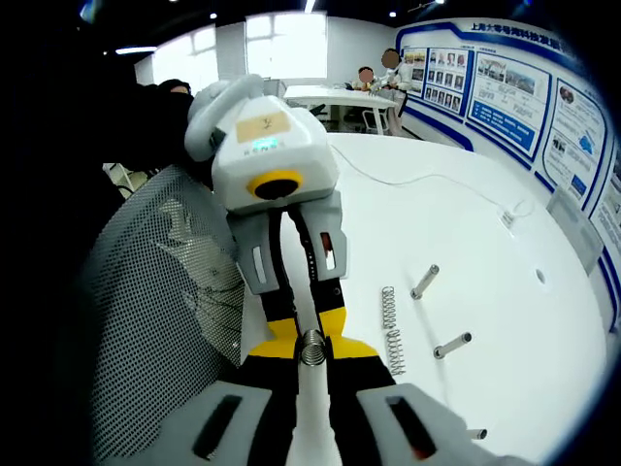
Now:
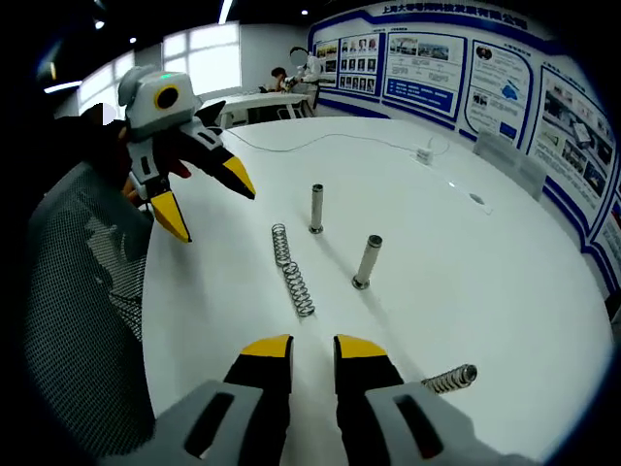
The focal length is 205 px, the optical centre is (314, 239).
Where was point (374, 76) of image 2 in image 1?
[460, 94]
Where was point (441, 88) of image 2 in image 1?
[523, 123]
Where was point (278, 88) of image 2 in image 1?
[365, 88]
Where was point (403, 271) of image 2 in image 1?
[469, 347]
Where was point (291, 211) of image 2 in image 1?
[397, 269]
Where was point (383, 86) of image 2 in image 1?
[468, 108]
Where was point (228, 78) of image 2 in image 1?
[313, 67]
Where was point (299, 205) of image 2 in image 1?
[404, 262]
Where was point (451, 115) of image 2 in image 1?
[530, 154]
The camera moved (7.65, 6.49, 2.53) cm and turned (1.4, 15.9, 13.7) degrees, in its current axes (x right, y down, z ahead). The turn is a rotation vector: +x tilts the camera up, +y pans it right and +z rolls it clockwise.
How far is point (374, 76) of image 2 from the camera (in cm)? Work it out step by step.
Match in image 1: (460, 94)
Lens distortion: too large to triangulate
Estimated depth ≈ 220.9 cm
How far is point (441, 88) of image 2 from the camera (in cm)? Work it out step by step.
Match in image 1: (523, 123)
Lens distortion: too large to triangulate
Estimated depth ≈ 145.5 cm
